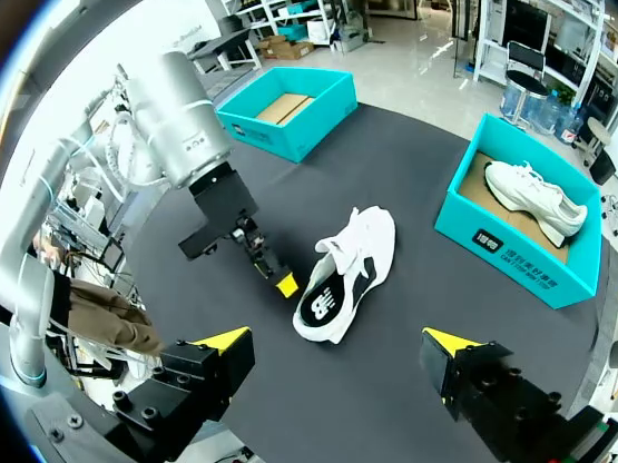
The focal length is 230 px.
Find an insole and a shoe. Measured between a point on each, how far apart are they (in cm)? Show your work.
Insole: at (322, 304), depth ≈ 38.9 cm
Shoe: at (519, 189), depth ≈ 39.7 cm
Gap in the image plane ≈ 48.7 cm
Depth gap = 39.7 - 38.9 = 0.8 cm
Total distance = sqrt(gap in the image plane^2 + depth gap^2) = sqrt(48.7^2 + 0.8^2) = 48.7 cm
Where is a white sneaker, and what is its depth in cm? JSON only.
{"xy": [356, 263], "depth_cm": 39.3}
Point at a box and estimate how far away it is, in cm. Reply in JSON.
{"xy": [507, 239], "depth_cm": 33.3}
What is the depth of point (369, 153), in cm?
58.8
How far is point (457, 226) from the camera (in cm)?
41.4
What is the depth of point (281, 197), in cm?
58.7
